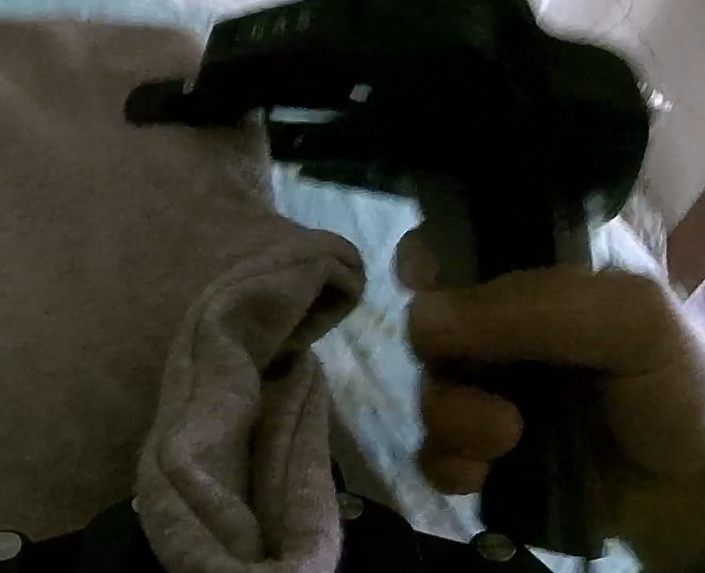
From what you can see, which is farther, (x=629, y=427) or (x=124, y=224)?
(x=124, y=224)

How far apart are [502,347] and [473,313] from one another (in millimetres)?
11

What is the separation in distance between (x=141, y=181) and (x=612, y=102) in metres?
0.150

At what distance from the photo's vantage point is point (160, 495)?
2.90 inches

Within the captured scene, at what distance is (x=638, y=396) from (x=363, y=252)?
18.5 cm

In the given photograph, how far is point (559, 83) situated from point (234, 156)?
0.128 metres

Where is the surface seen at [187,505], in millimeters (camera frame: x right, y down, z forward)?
(-26, 37, 73)

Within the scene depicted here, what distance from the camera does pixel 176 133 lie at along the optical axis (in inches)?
7.09

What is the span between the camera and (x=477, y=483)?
12.0 centimetres

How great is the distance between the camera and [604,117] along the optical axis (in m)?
0.098

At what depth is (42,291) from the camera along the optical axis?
118 mm

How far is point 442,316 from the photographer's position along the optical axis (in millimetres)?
118

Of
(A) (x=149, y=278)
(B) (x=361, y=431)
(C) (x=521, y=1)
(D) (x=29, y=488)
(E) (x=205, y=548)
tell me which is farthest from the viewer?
(B) (x=361, y=431)

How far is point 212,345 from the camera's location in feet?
0.320

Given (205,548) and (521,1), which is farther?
(521,1)

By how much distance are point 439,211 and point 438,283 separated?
21 mm

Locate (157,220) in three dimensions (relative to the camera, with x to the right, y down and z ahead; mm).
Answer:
(-64, -22, 153)

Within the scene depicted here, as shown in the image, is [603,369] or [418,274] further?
[418,274]

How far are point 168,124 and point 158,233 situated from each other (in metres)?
0.055

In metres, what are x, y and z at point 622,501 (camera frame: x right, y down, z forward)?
(0.075, 0.055, 0.107)

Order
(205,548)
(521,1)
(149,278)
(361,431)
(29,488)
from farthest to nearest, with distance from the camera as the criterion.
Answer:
(361,431)
(149,278)
(521,1)
(29,488)
(205,548)

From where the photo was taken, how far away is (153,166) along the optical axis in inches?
6.51

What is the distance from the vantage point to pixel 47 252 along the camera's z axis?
0.412 feet
